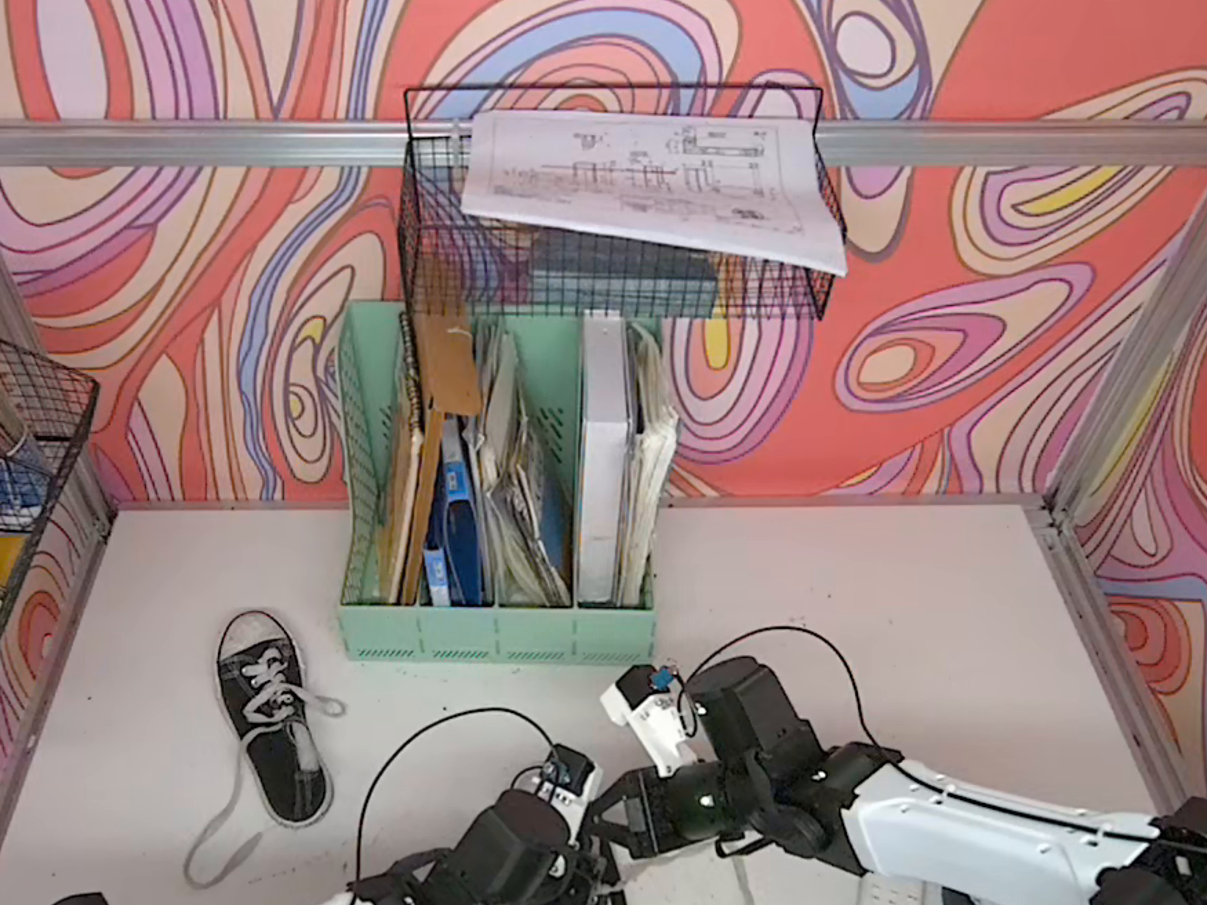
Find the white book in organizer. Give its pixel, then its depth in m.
(602, 395), 0.946 m
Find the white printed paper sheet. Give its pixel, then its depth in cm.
(757, 185), 85.1 cm
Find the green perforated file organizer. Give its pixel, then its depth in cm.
(541, 352), 108.0 cm
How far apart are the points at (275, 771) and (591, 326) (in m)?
0.539
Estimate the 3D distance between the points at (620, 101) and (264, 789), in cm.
71.7
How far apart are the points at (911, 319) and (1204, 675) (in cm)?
46.9
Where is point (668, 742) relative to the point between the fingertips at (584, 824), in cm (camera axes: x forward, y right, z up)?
-5.4, 6.5, 7.7
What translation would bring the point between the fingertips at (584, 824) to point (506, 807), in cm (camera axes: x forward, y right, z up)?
-18.3, -6.1, 5.2
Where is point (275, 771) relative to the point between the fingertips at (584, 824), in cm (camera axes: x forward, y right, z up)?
9.5, -28.8, 2.8
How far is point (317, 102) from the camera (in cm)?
90.8
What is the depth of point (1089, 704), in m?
1.061
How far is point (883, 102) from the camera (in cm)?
91.7
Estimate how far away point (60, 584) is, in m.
1.188
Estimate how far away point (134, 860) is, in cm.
93.9
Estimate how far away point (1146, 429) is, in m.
1.116
